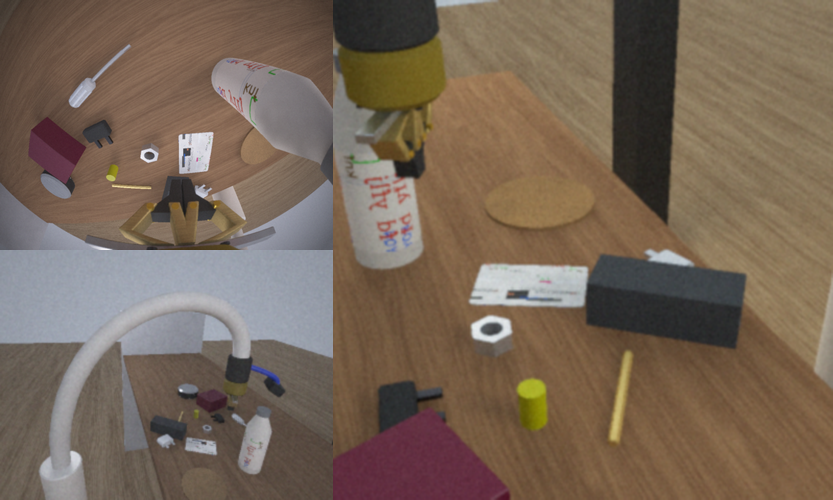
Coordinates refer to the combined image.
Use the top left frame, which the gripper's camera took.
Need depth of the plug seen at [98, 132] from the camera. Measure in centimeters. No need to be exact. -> 19 centimeters
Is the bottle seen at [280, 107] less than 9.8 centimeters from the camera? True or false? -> true
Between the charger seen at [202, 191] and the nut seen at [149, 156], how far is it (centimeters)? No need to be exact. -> 14 centimeters
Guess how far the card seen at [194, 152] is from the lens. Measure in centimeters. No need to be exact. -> 23 centimeters
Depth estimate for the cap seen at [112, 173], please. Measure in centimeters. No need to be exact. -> 22 centimeters
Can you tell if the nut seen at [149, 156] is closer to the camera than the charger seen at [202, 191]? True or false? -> true
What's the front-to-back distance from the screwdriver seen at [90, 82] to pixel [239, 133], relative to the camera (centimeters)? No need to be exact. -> 6 centimeters
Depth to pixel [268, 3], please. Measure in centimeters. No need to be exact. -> 12 centimeters
